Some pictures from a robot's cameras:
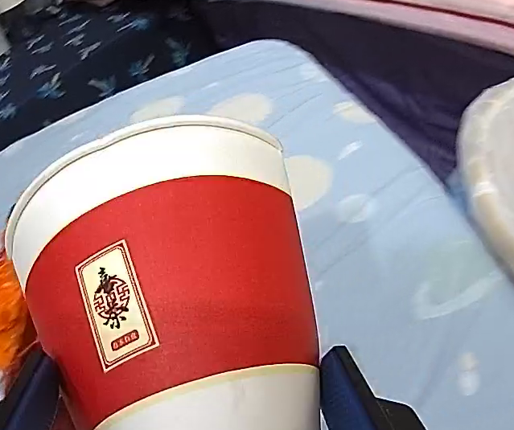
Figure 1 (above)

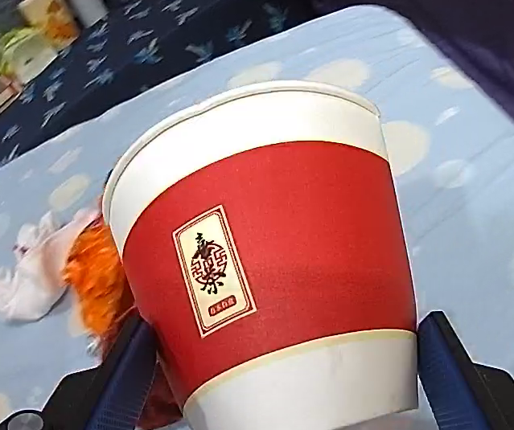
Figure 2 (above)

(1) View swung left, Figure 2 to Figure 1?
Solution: no
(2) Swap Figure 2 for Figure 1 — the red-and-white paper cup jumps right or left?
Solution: left
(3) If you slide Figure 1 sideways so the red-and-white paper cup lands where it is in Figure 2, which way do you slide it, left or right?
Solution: right
